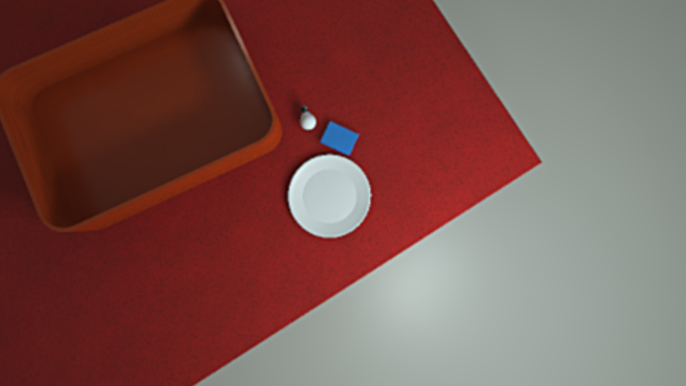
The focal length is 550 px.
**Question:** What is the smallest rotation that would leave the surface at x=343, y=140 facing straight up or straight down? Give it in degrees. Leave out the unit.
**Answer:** 1

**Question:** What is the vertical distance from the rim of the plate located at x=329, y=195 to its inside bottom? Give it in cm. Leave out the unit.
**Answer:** 0.7

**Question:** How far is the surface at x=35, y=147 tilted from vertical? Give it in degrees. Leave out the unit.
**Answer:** 0

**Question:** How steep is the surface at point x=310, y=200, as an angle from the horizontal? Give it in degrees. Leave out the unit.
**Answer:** 1

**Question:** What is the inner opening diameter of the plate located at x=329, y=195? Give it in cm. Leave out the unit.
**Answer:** 13.2

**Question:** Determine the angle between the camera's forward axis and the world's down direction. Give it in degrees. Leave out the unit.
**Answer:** 3

